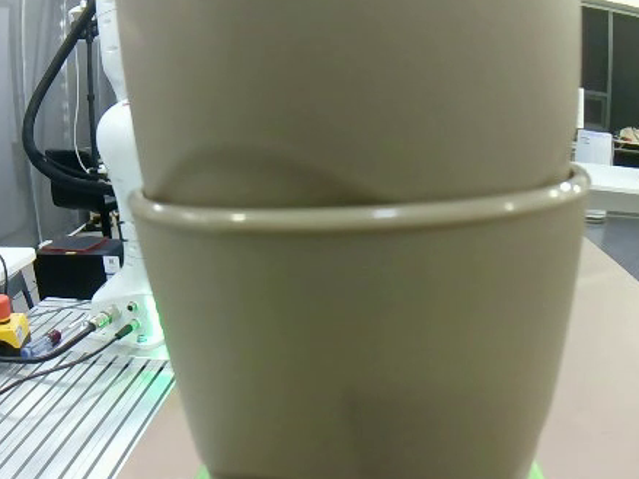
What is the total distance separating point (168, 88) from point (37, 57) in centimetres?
444.1

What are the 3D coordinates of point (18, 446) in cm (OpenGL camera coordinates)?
(-39.1, -25.9, -55.6)

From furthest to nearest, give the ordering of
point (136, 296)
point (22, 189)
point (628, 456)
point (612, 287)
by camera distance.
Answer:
1. point (22, 189)
2. point (136, 296)
3. point (612, 287)
4. point (628, 456)

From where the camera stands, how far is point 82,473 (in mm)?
521

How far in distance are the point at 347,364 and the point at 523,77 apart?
1.58 inches

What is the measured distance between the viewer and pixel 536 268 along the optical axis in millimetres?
63

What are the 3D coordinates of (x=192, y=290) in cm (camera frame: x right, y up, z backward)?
(-1.6, -0.6, -6.5)

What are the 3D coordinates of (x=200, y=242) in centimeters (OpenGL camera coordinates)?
(-1.4, 0.0, -6.1)

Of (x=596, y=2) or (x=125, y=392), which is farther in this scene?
(x=596, y=2)

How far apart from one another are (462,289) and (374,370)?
15 millimetres

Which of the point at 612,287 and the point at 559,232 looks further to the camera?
the point at 612,287

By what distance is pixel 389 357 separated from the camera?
6.2 cm

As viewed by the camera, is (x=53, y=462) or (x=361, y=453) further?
(x=53, y=462)

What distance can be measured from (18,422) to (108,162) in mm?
383

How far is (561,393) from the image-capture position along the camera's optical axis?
0.440 m

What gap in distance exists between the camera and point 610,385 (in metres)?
0.443

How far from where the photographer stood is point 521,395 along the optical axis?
0.230ft

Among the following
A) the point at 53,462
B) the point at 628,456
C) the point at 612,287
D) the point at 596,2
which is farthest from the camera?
the point at 596,2

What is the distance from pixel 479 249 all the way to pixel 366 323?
16 mm

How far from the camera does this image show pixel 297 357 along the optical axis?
63mm

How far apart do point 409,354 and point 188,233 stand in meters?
0.031

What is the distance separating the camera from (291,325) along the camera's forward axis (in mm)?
61

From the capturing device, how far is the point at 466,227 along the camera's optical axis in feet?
0.187
